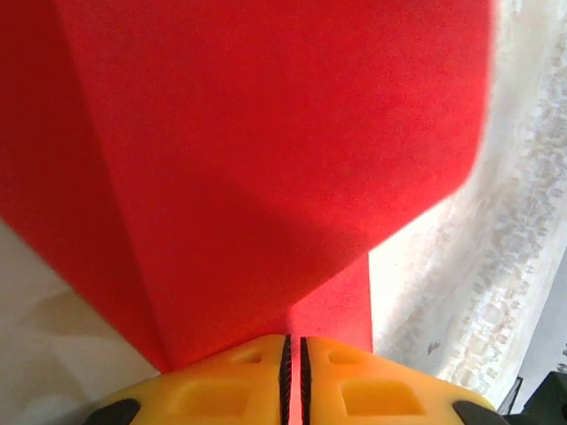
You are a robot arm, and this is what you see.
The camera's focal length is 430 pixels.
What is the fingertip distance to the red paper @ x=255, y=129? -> roughly 5.2 centimetres
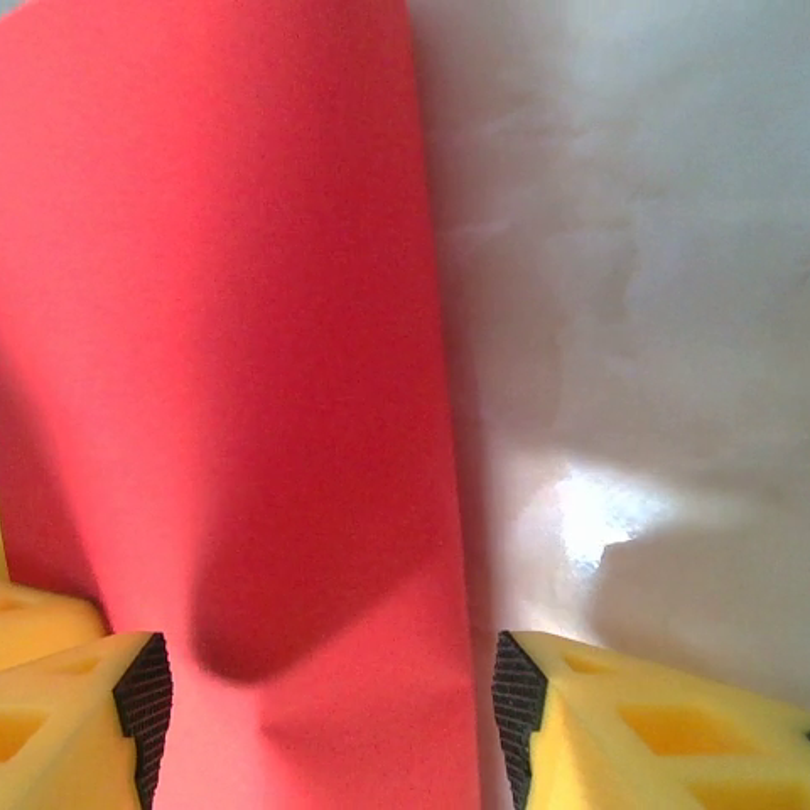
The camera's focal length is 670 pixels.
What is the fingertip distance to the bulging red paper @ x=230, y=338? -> roughly 4.8 centimetres
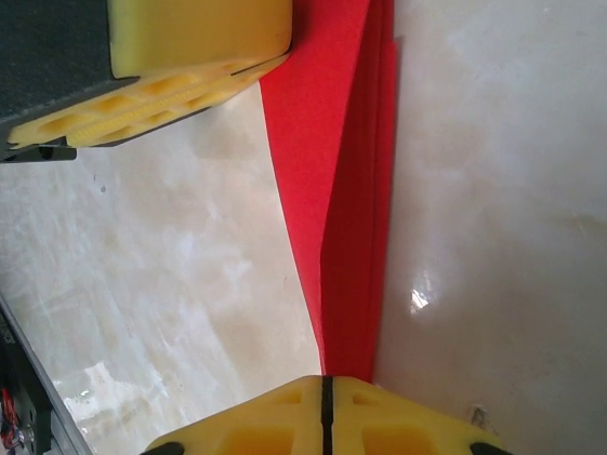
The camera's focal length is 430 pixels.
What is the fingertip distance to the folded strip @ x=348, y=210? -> roughly 4.1 centimetres
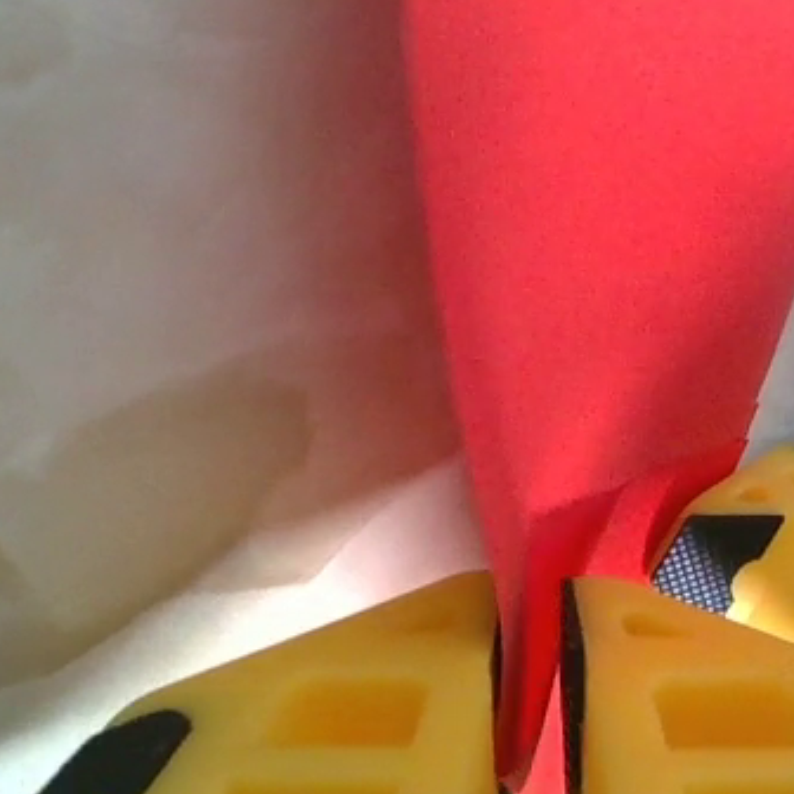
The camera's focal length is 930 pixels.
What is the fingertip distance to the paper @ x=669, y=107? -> roughly 6.0 centimetres
